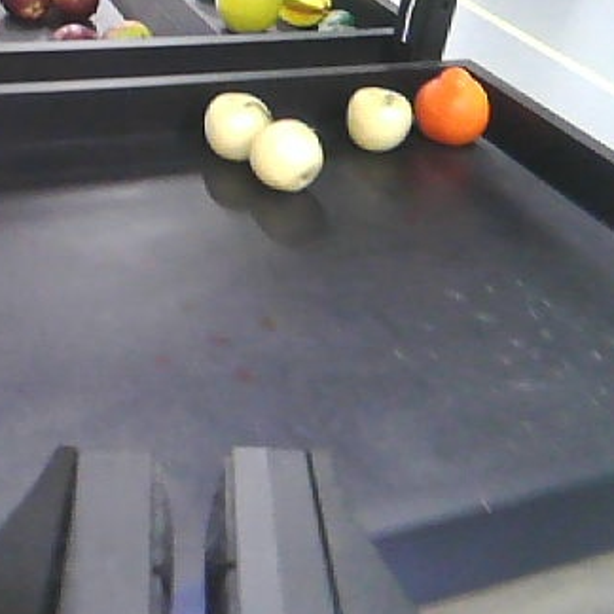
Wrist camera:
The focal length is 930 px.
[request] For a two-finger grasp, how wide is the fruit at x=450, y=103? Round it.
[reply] 9 cm.
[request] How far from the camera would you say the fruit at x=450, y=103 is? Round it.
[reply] 117 cm.
